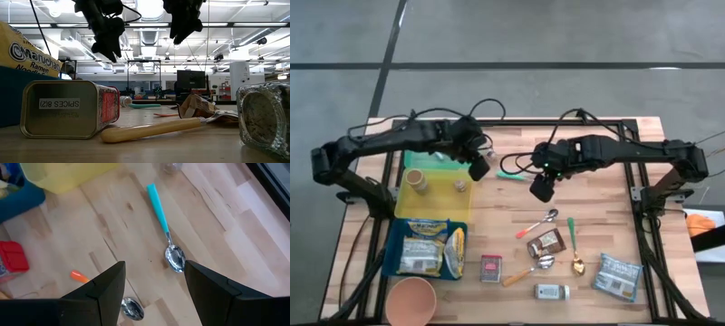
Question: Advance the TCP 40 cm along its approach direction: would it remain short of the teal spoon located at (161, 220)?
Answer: No

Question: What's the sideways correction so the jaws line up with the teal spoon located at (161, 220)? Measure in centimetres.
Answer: 2.6 to the right

